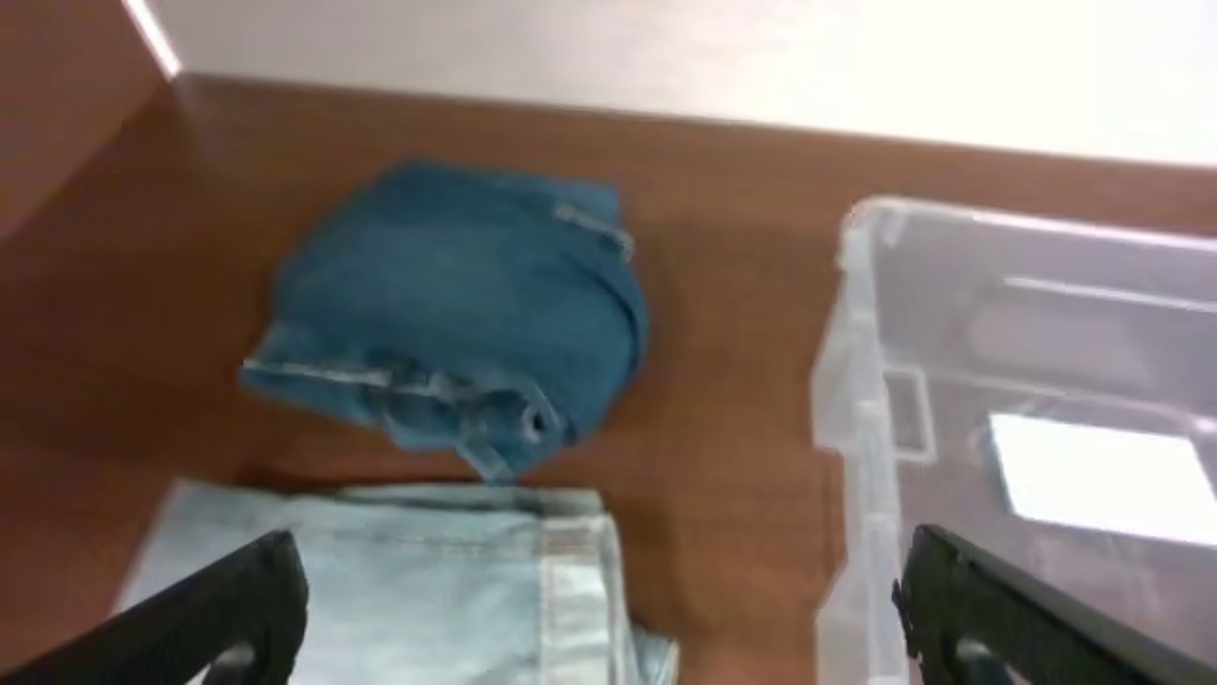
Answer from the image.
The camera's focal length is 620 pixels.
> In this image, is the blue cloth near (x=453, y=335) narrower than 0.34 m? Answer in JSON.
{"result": true}
